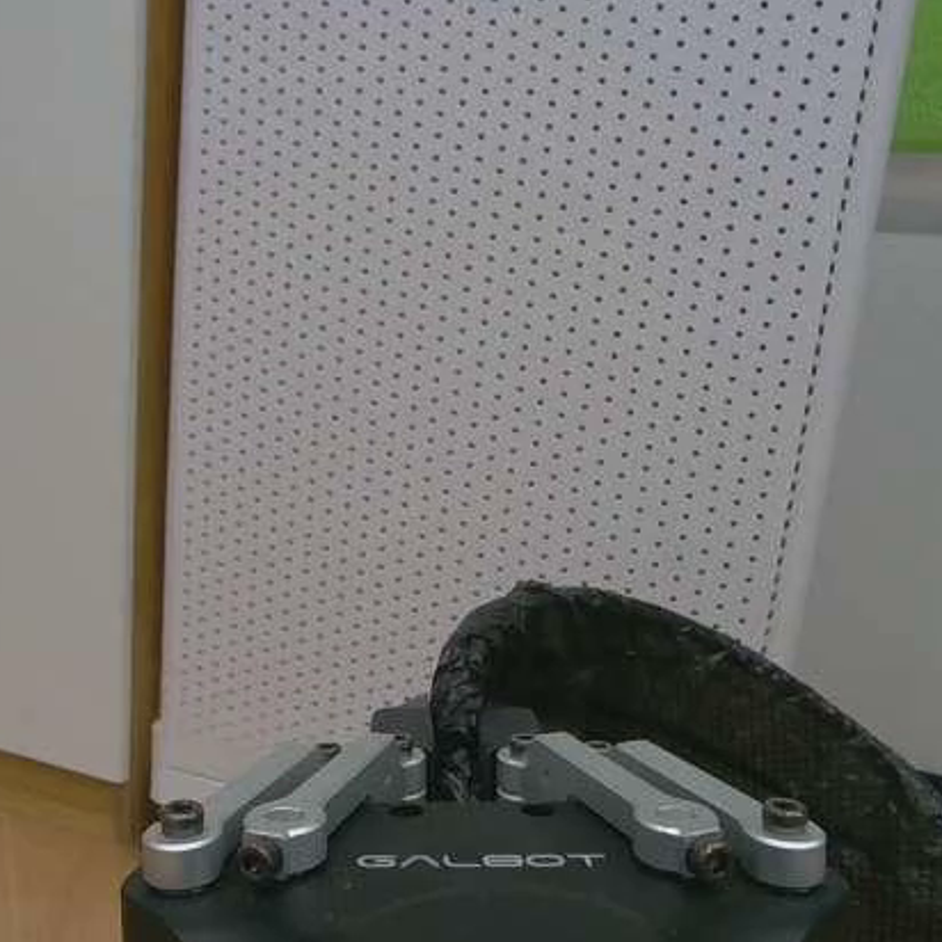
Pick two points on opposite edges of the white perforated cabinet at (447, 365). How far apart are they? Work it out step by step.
Real size: about 53.7 cm
Endpoints: (174, 359), (836, 374)
Size in pixels = sqrt((836 - 174)^2 + (374 - 359)^2) = 662 px
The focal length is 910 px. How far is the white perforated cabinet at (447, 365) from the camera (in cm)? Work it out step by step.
Depth = focal length * real size / size in pixels = 910 * 53.7 / 662 = 73.8 cm
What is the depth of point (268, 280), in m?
0.758
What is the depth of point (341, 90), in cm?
70.8
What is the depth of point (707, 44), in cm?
61.7
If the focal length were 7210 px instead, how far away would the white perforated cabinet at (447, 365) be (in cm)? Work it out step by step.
Depth = focal length * real size / size in pixels = 7210 * 53.7 / 662 = 584.9 cm
